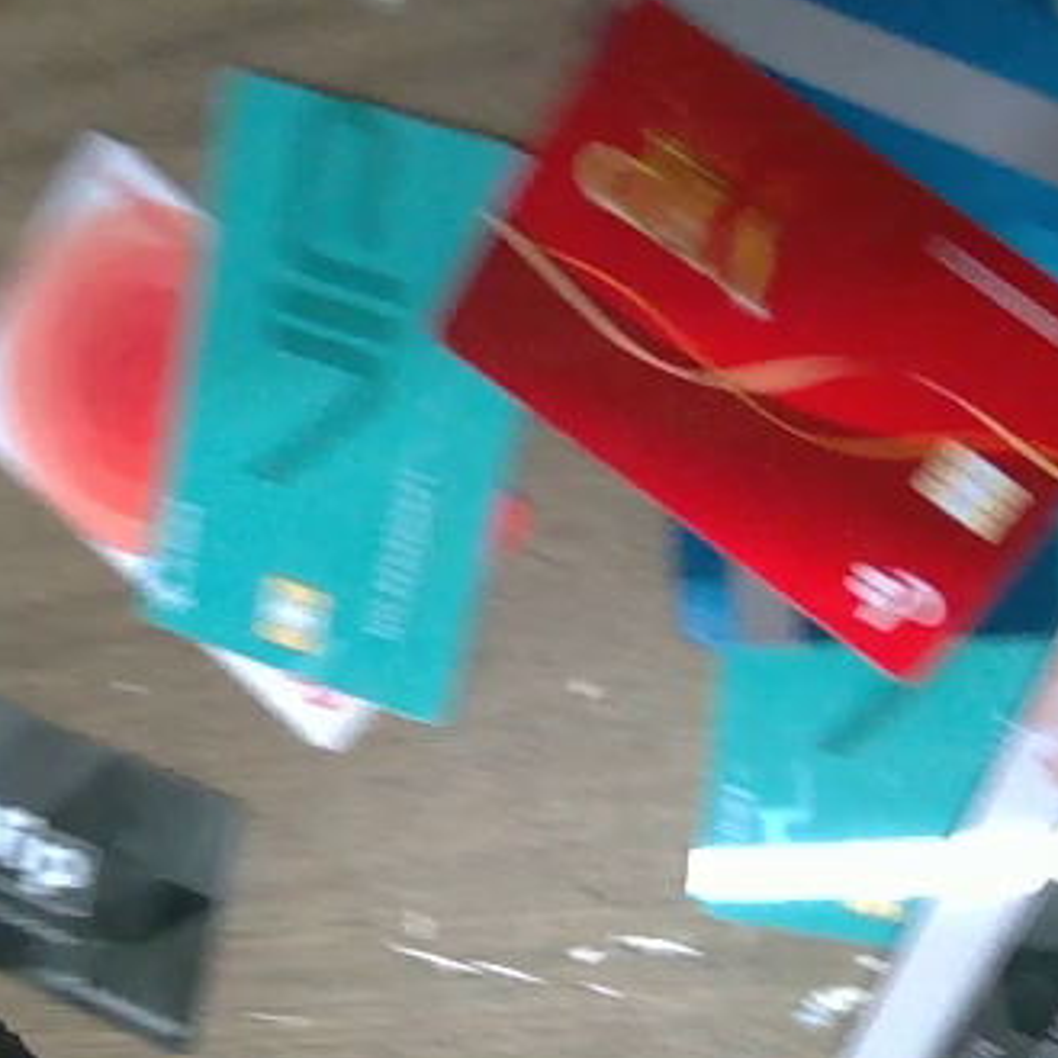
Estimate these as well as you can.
Between the black VIP card at column 20, row 844 and the red card at column 808, row 355, the greater distance from the camera belongs to the black VIP card.
The red card at column 808, row 355 is roughly 0.053 metres across.
The teal card at column 342, row 451 sits 0.190 metres from the camera.
Measured end to end, the teal card at column 342, row 451 is approximately 0.085 metres.
